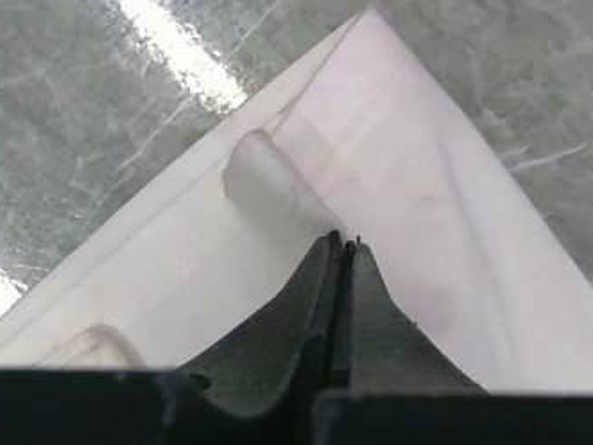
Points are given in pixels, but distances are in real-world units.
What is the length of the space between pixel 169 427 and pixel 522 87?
0.691ft

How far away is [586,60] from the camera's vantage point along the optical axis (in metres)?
0.228

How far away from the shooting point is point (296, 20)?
8.37 inches

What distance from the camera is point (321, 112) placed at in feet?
0.696

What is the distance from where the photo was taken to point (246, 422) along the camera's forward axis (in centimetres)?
4.4

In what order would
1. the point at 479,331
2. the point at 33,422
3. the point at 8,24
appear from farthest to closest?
the point at 479,331
the point at 8,24
the point at 33,422

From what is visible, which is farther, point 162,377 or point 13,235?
point 13,235

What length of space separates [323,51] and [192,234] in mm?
68

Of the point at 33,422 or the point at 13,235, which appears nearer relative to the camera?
the point at 33,422

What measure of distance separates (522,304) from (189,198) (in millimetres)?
111

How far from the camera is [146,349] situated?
0.708 ft

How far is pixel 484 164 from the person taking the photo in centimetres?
22.1

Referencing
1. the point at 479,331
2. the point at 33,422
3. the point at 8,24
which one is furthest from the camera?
the point at 479,331

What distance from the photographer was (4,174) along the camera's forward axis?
0.206 m

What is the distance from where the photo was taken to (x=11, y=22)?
0.202m

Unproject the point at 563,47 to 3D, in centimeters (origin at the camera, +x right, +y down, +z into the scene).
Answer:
(9.0, -5.9, 22.6)

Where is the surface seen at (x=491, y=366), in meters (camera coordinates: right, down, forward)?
(0.063, 0.046, 0.224)

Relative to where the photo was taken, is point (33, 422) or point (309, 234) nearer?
point (33, 422)

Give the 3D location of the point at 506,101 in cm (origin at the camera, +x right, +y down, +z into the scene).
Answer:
(7.0, -4.0, 22.5)

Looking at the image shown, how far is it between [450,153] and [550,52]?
0.051m

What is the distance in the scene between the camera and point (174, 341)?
21.7cm

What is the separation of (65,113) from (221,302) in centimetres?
7.1

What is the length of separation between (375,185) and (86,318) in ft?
0.305
